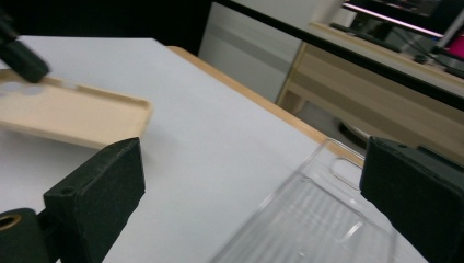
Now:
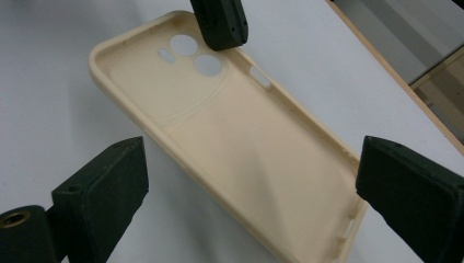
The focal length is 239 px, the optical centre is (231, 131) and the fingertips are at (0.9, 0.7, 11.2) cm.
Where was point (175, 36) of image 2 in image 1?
[4, 84]
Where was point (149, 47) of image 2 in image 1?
out of view
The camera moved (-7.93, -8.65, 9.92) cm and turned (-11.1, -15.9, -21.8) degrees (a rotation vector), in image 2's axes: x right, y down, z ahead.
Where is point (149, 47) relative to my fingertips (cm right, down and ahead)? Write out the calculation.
In image 1: out of view, so can't triangulate
Estimated depth ≈ 14.6 cm
Right of the camera = (x − centre x) × depth / focal length = (149 − 231) × 14.6 / 239 = -5.0 cm
Down from the camera = (y − centre y) × depth / focal length = (47 − 131) × 14.6 / 239 = -5.1 cm
From the fingertips = (right, down, depth) − fingertips = (-5.0, -5.1, 14.6) − (0.9, 0.7, 11.2) = (-5.9, -5.8, 3.4) cm
Would closing now pinch that exact spot? no
